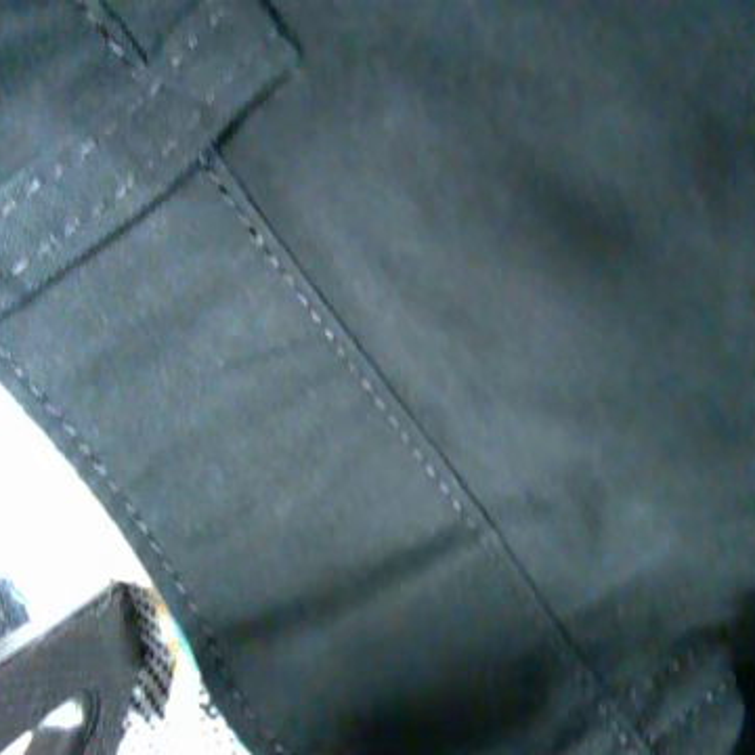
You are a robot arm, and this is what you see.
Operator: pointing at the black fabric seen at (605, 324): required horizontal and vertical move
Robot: right: 21 mm and up: 35 mm
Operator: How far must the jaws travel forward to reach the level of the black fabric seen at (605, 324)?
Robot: 24 mm
